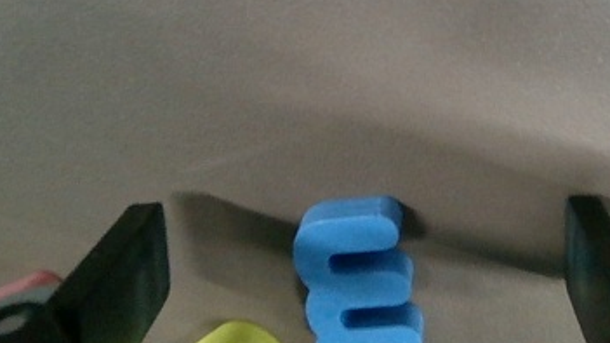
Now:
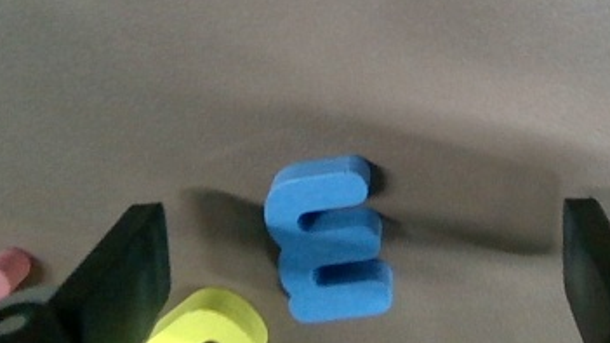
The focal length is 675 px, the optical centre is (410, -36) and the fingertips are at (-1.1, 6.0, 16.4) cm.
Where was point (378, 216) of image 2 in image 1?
[409, 259]
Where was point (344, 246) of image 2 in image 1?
[374, 290]
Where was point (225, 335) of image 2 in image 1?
out of view
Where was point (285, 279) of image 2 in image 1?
[313, 320]
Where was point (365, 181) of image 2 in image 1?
[397, 225]
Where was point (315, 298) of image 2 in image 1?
[343, 341]
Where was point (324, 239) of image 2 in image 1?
[353, 282]
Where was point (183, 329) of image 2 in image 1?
out of view
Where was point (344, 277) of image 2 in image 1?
[373, 321]
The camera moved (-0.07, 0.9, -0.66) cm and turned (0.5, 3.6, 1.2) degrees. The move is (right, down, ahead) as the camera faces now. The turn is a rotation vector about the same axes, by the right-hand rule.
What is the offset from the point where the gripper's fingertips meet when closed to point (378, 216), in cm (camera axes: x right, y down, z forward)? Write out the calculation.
Same point in image 1: (409, 259)
Lens distortion: small
Corrected for the turn = (409, 259) rotated by (-0.5, -3.6, -1.2) degrees = (373, 267)
Disparity in y = 267 - 216 = 51 px
Pixels from centre = 267 - (-36) = 303 px
Depth = (focal length · move down - pixels from centre · move ahead) / disparity = (675 · 0.9 - 303 · (-0.66)) / 51 = (607.5 - (-199.98)) / 51 = 807.48 / 51 = 15.8 cm
Right of the camera = (x - centre x) · depth / focal length = (378 - 410) · 15.8 / 675 = -0.7 cm
Down from the camera = (y - centre y) · depth / focal length = (216 - (-36)) · 15.8 / 675 = 5.9 cm
From the fingertips = (right, down, depth) - fingertips = (-0.7, 5.9, 15.8) - (-1.1, 6.0, 16.4) = (0.4, -0.1, -0.6) cm
Between the fingers? yes
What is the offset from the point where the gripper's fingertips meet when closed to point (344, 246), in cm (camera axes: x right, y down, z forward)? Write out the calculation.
Same point in image 1: (374, 290)
Lens distortion: small
Corrected for the turn = (374, 290) rotated by (-0.5, -3.6, -1.2) degrees = (338, 300)
Disparity in y = 300 - 246 = 54 px
Pixels from centre = 300 - (-36) = 336 px
Depth = (focal length · move down - pixels from centre · move ahead) / disparity = (675 · 0.9 - 336 · (-0.66)) / 54 = (607.5 - (-221.76)) / 54 = 829.26 / 54 = 15.4 cm
Right of the camera = (x - centre x) · depth / focal length = (344 - 410) · 15.4 / 675 = -1.5 cm
Down from the camera = (y - centre y) · depth / focal length = (246 - (-36)) · 15.4 / 675 = 6.4 cm
From the fingertips = (right, down, depth) - fingertips = (-1.5, 6.4, 15.4) - (-1.1, 6.0, 16.4) = (-0.4, 0.4, -1.0) cm
Between the fingers? yes
